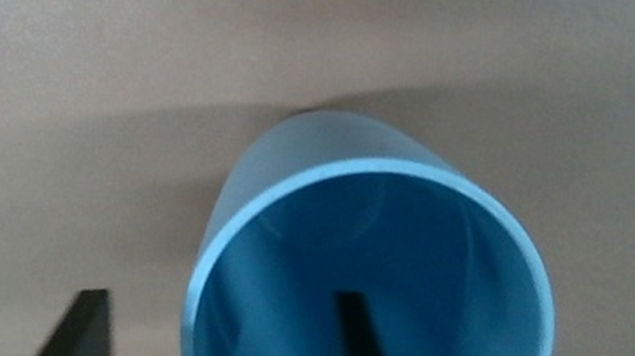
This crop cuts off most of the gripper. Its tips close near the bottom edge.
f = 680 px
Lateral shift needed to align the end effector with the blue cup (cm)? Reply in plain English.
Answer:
My estimate is 3.5 cm to the right.
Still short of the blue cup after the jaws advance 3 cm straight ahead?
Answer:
Yes.
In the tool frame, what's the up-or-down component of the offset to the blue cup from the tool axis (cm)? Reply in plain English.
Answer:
2.0 cm up in the wrist view.
